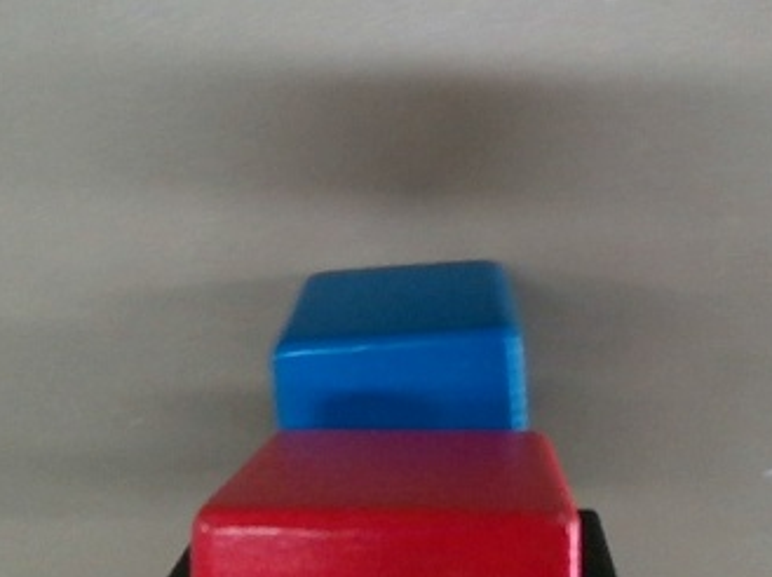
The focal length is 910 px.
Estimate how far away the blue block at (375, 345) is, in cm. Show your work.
Actual size ≈ 4.9 cm
Edges: (275, 345), (522, 345)
Apparent size = 522 − 275 = 247 px
Distance = focal length × actual size / apparent size = 910 × 4.9 / 247 = 18.1 cm
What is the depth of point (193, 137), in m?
0.215
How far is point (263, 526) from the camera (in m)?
0.118
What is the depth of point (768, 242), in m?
0.227
